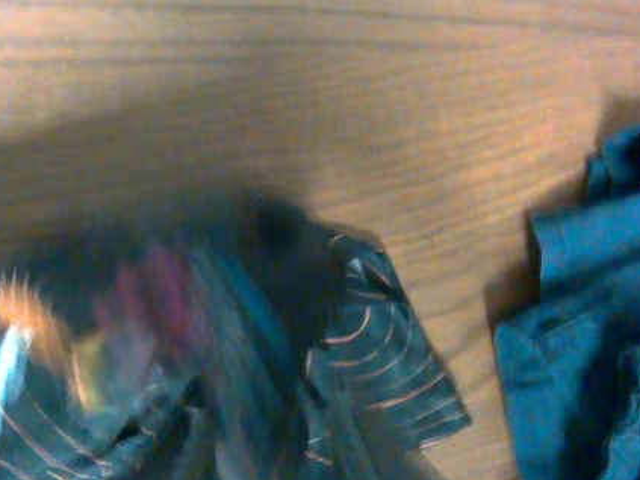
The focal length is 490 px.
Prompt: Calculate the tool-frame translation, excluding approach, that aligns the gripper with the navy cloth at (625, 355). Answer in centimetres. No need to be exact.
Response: You'd move 16 cm to the right and 7 cm down.

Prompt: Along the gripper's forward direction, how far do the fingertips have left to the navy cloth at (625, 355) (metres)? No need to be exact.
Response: 0.10 m more.

